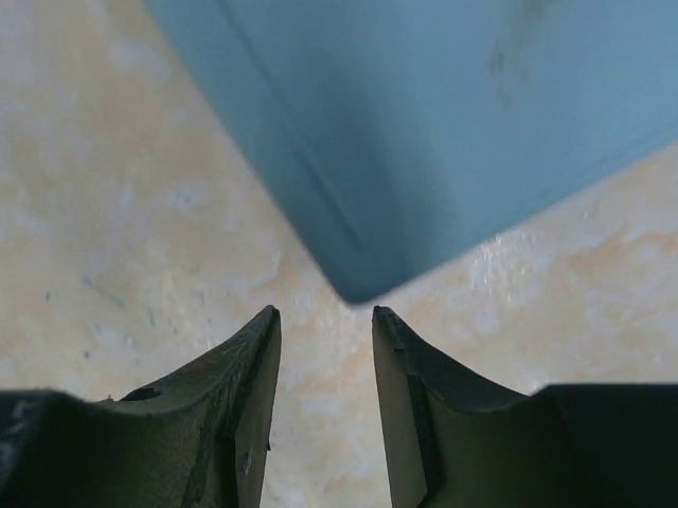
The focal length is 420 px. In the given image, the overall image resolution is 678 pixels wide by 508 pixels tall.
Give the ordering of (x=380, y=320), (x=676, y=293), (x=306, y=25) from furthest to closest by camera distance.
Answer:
1. (x=676, y=293)
2. (x=306, y=25)
3. (x=380, y=320)

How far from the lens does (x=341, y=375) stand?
0.21m

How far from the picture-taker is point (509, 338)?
0.658 feet

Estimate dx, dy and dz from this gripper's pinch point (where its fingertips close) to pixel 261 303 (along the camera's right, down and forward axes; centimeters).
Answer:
(-3.4, 0.2, 5.1)

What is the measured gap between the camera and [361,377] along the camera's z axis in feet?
0.69

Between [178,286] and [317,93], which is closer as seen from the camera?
[317,93]

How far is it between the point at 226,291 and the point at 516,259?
5.35 inches

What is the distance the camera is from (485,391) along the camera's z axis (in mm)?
75

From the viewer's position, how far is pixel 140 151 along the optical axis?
179 mm

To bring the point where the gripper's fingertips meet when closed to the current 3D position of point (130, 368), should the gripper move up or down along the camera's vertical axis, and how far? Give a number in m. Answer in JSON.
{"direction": "down", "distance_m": 0.038}

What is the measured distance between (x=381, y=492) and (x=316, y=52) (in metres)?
0.23

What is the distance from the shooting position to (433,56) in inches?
6.36

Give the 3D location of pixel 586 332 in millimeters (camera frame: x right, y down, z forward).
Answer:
(119, 36, 198)

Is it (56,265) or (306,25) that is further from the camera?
(56,265)

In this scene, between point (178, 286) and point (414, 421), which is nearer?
point (414, 421)

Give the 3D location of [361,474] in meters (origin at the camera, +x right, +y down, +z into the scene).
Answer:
(0.013, 0.123, 0.233)

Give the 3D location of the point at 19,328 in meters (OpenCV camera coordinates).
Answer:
(-0.164, 0.037, 0.211)

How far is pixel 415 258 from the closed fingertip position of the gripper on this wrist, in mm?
59

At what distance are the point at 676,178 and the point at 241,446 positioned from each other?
7.80 inches

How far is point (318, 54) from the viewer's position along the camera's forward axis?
16.3cm

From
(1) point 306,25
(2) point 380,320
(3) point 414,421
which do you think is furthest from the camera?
(1) point 306,25

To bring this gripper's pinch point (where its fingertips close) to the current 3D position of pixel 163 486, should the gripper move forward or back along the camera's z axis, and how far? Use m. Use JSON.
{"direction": "back", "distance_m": 0.095}

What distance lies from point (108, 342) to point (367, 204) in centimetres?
15.0

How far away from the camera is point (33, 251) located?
196 mm

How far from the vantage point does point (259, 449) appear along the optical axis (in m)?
0.10

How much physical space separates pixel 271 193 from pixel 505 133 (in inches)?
4.00

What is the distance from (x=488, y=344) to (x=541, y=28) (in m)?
0.14
